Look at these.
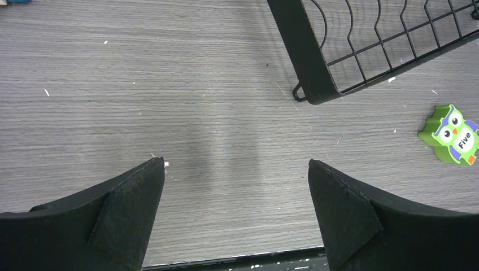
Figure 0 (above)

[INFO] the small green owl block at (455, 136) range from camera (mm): 286
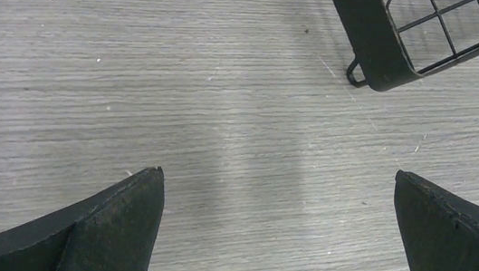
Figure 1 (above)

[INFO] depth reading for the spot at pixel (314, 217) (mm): 265
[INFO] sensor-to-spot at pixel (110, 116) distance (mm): 251
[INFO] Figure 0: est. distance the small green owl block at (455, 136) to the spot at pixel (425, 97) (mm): 56
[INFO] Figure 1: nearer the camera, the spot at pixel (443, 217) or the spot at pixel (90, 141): spot at pixel (443, 217)
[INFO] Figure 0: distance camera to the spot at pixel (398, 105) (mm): 293
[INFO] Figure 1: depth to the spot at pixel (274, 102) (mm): 264
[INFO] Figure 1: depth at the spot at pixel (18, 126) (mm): 244
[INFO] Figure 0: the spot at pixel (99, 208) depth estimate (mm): 81
